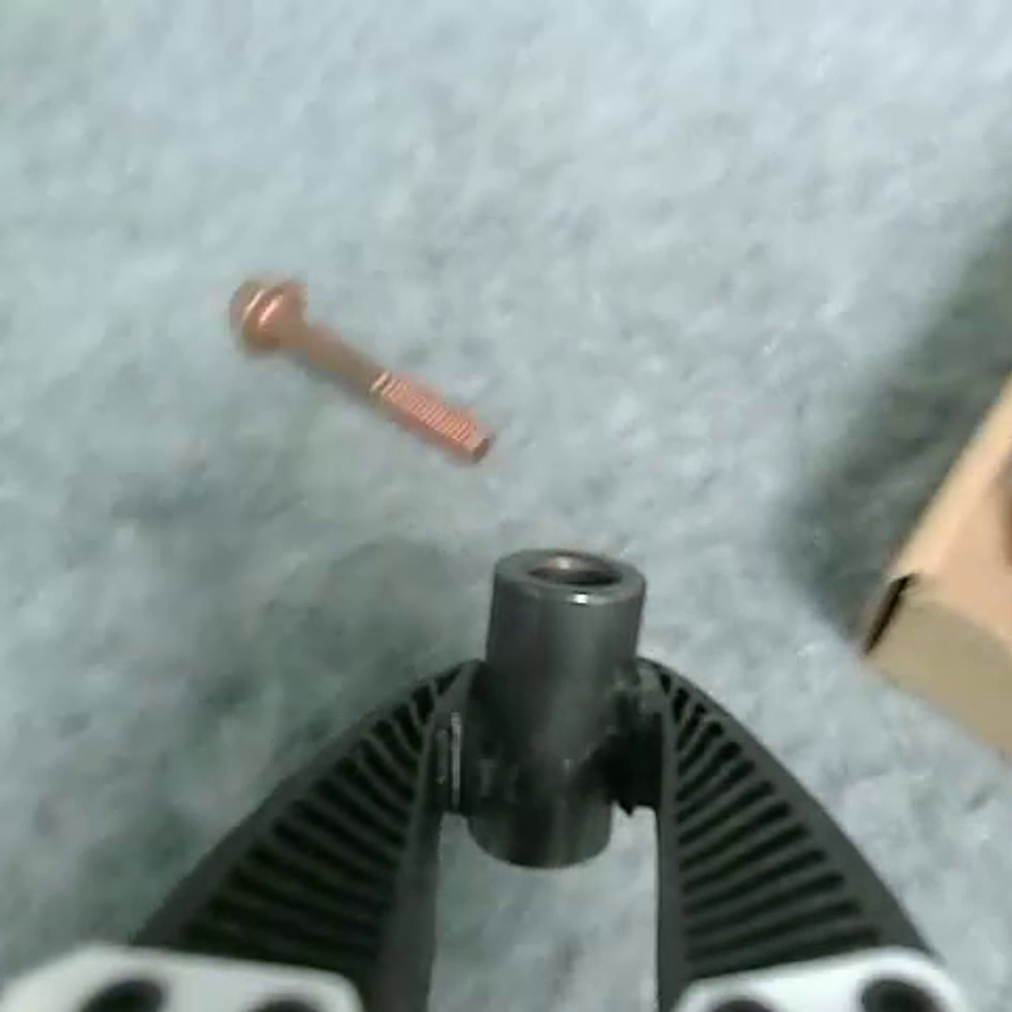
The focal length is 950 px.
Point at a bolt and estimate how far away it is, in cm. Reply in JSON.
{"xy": [357, 374], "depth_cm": 23.1}
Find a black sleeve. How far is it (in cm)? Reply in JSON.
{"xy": [561, 684], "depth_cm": 11.1}
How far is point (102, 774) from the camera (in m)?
0.190
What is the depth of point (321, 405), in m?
0.234
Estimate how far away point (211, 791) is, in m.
0.188
